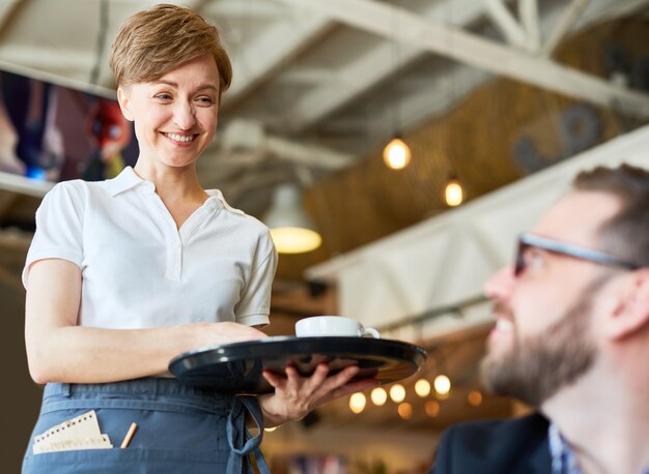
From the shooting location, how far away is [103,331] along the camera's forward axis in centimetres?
127

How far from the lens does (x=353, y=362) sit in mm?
1240

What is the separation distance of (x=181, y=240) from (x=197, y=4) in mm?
5470

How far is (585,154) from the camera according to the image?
5.98 m

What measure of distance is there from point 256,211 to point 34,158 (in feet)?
16.3

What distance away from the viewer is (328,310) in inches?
381

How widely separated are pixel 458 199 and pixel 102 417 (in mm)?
4973

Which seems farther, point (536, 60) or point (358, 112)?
point (358, 112)

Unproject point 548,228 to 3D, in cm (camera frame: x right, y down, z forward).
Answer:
(26, -1, 112)

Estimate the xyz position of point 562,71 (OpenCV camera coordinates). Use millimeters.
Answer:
(1475, -1025, 6031)

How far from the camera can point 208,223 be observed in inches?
57.2

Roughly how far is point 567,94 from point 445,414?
8.28 metres

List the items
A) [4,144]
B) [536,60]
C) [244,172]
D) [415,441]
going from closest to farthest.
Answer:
[4,144]
[536,60]
[244,172]
[415,441]

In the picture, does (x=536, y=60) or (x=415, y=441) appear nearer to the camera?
(x=536, y=60)

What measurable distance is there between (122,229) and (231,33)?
19.9 feet

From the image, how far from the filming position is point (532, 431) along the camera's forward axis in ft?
3.59

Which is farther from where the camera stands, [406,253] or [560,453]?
[406,253]

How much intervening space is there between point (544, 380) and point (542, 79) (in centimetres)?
523

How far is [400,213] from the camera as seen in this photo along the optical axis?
7.64 metres

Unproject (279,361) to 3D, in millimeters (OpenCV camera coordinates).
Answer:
(-56, 154, 1203)

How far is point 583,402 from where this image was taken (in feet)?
3.42

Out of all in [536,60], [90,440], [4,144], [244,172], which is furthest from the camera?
[244,172]

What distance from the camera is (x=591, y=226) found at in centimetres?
107
